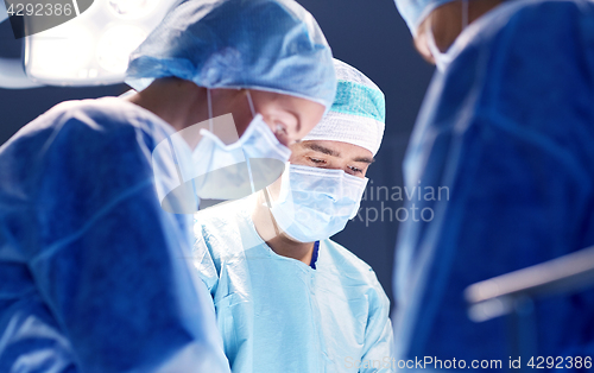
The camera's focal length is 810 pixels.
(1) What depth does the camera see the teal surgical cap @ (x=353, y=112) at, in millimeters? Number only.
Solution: 1386
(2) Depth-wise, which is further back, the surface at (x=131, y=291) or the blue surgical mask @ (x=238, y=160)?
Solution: blue surgical mask @ (x=238, y=160)
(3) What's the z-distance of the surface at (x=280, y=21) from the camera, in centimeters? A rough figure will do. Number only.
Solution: 112
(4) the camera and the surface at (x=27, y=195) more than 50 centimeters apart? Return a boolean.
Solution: True
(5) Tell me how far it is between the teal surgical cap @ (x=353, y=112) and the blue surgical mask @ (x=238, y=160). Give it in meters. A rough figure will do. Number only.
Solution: 0.31
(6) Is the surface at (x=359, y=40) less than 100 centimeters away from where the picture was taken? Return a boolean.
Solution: False
